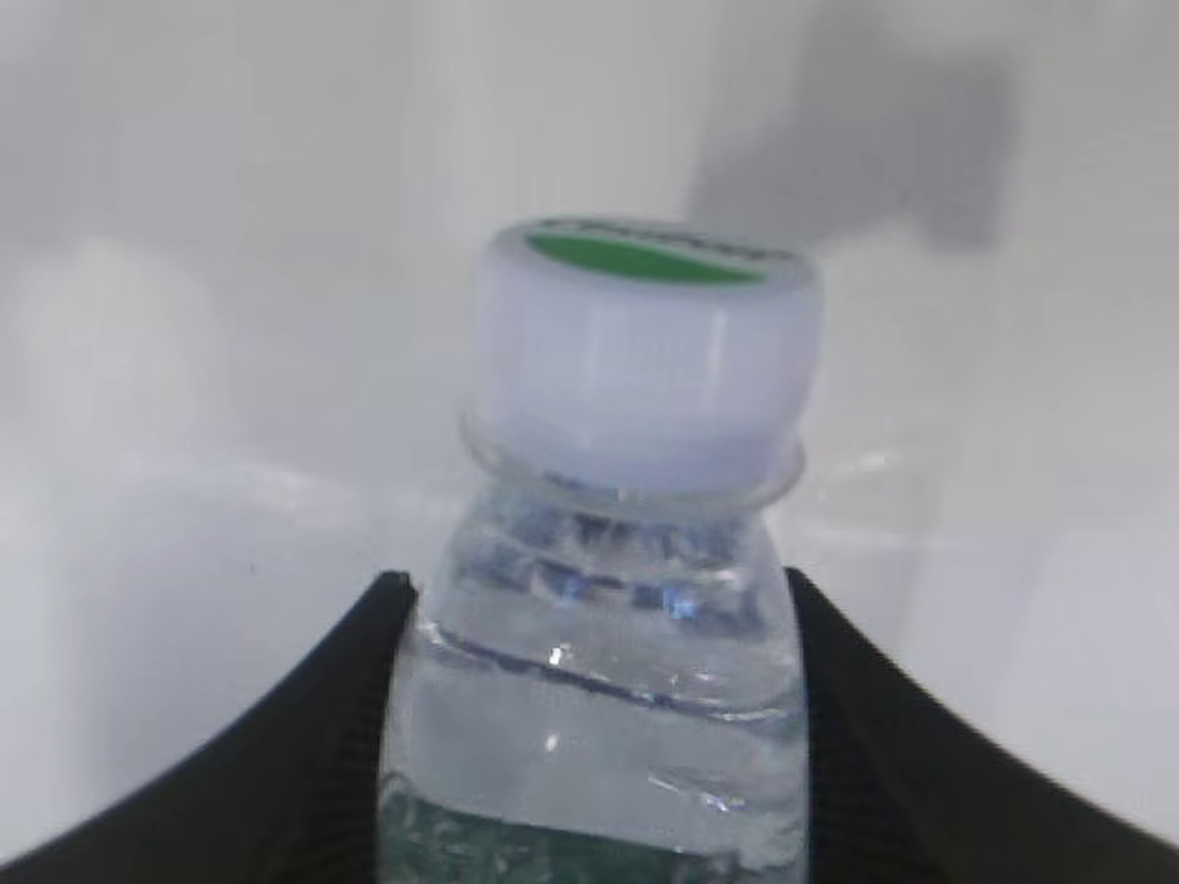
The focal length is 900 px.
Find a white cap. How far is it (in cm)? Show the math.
Pixel: (649, 350)
Endpoints: (479, 341), (811, 374)
Span in pixels = sqrt((811 - 479)**2 + (374 - 341)**2) = 334 px
True span ~ 5.3 cm
Distance from the camera = focal length * true span / span in pixels = 900 * 5.3 / 334 = 14.3 cm
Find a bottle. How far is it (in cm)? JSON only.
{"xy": [608, 523], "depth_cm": 14.3}
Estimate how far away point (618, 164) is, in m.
0.136
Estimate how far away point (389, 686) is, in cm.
9.6
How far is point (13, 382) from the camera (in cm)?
15.2
